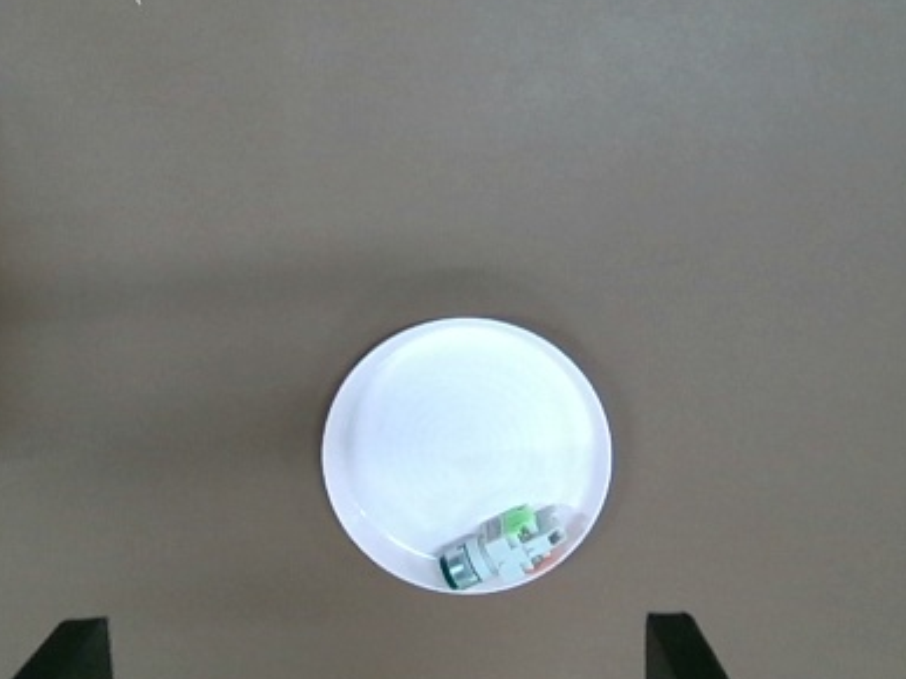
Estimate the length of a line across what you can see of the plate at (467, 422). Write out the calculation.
True size ~ 18.3 cm
Opposite edges: (324, 456), (609, 456)
Size in the image = 609 - 324 = 285 px
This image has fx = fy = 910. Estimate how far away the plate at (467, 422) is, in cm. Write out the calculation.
Distance from the camera = focal length * true size / size in the image = 910 * 18.3 / 285 = 58.4 cm
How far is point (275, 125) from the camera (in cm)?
56.4
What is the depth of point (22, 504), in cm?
61.3
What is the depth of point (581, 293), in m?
0.576
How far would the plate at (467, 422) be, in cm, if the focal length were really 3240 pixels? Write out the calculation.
Distance from the camera = focal length * true size / size in the image = 3240 * 18.3 / 285 = 208.0 cm
